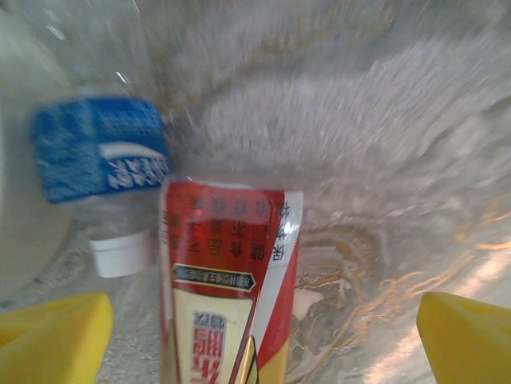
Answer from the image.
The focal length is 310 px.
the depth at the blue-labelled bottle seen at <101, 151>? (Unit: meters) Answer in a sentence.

I'd estimate 0.142 m.

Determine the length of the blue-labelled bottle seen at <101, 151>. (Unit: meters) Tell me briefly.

Estimated 0.088 m.

